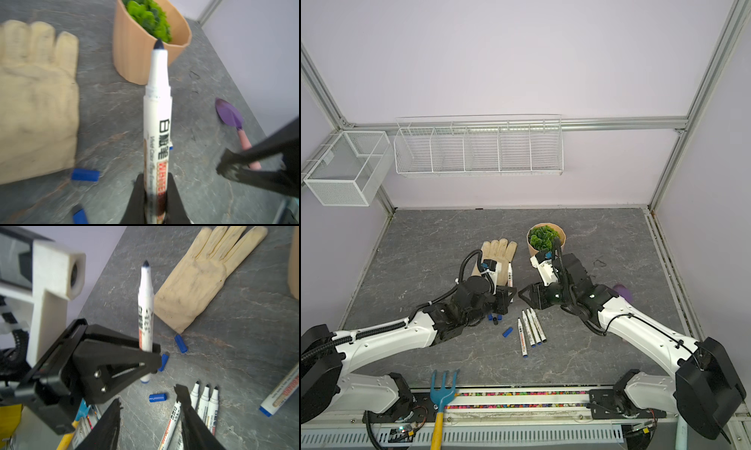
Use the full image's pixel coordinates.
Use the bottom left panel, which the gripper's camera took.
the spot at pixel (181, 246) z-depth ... 13.2 inches
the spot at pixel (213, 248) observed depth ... 10.5 inches
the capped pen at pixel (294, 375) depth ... 6.1 inches
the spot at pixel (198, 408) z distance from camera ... 8.2 inches
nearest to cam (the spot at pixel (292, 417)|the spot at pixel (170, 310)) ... The spot at pixel (292, 417)
